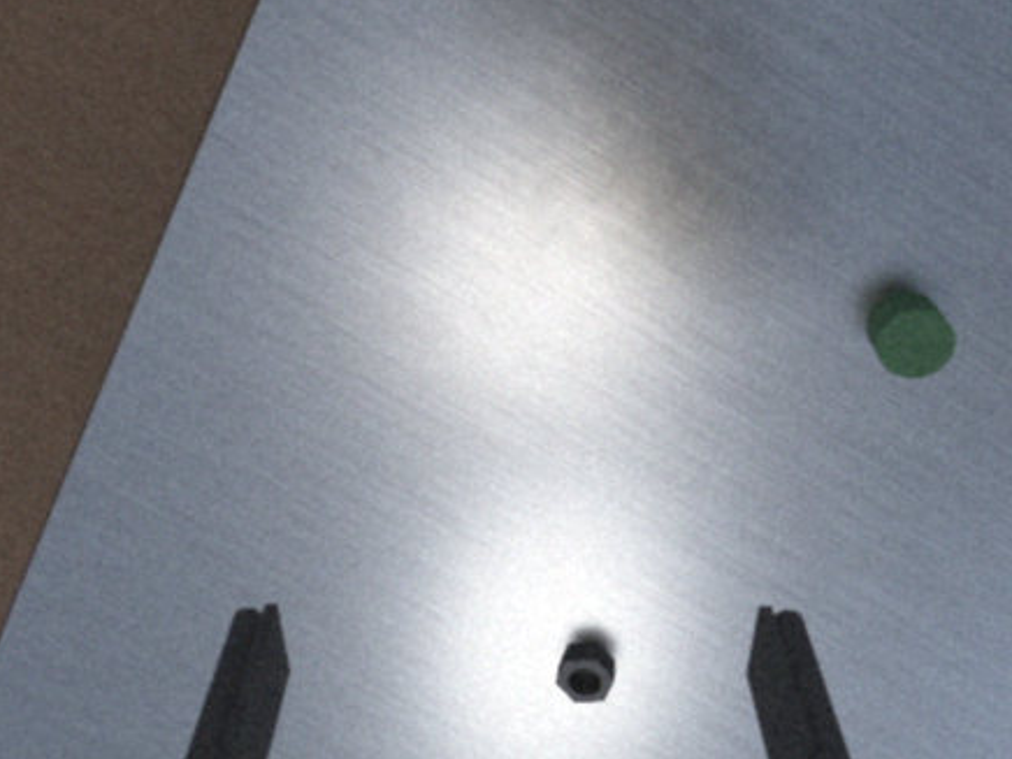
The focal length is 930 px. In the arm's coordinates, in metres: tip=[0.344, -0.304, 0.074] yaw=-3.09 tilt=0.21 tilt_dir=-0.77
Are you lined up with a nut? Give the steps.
Nut: at (586, 683)
Spot straight below the gripper: (578, 361)
Error right in the picture ≈ 0.006 m
Error up in the picture ≈ -0.106 m
Picture right, in the arm's axes = (cos(yaw), sin(yaw)) = (cos(-3.09), sin(-3.09)) = (-0.999, -0.052)
Picture up, in the arm's axes = (-sin(yaw), cos(yaw)) = (0.052, -0.999)
Move = error right × picture right + error up × picture up = 0.006 × (-0.999, -0.052) + (-0.106) × (0.052, -0.999) = (-0.012, 0.106) m
Goal = tip + move = (0.344, -0.304) + (-0.012, 0.106) = (0.332, -0.198) m
Distance to move = √((-0.012)² + 0.106²) = 0.107 m
Lined up (within 0.02 m)? 0.107 ≥ 0.02, so no
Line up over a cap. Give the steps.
Cap: at (911, 335)
Spot straight below the gripper: (578, 361)
Error right in the picture ≈ 0.079 m
Error up in the picture ≈ 0.017 m
Picture right, in the arm's axes = (cos(yaw), sin(yaw)) = (cos(-3.09), sin(-3.09)) = (-0.999, -0.052)
Picture up, in the arm's axes = (-sin(yaw), cos(yaw)) = (0.052, -0.999)
Move = error right × picture right + error up × picture up = 0.079 × (-0.999, -0.052) + 0.017 × (0.052, -0.999) = (-0.078, -0.021) m
Goal = tip + move = (0.344, -0.304) + (-0.078, -0.021) = (0.266, -0.325) m
Distance to move = √((-0.078)² + (-0.021)²) = 0.081 m
Lined up to begin with (within 0.02 m)? 0.081 ≥ 0.02, so no
